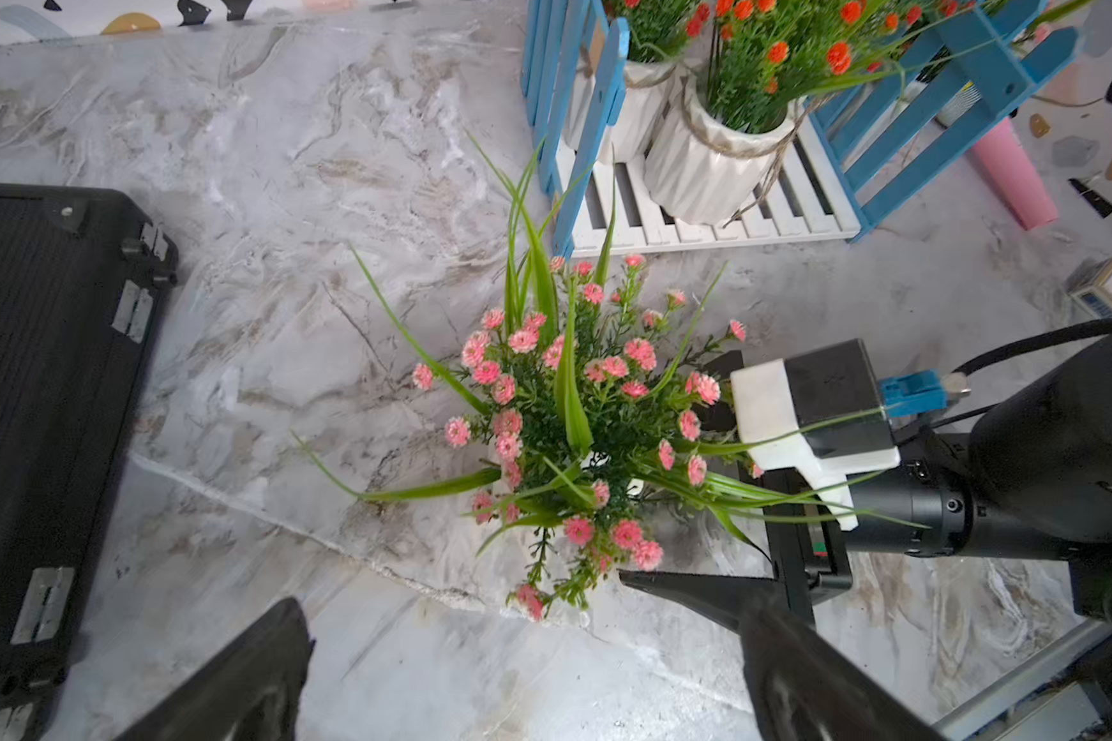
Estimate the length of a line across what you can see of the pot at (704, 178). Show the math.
True size ≈ 8.4 cm
Edge pixels: (657, 134), (762, 179)
Size in pixels = sqrt((762 - 657)^2 + (179 - 134)^2) = 114 px
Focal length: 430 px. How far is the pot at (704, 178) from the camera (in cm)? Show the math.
Depth = focal length * true size / size in pixels = 430 * 8.4 / 114 = 31.7 cm
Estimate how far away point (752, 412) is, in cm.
16.9
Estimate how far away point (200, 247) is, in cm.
32.5
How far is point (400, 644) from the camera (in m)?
0.26
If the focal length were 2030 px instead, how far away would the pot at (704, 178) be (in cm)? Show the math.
Depth = focal length * true size / size in pixels = 2030 * 8.4 / 114 = 149.6 cm
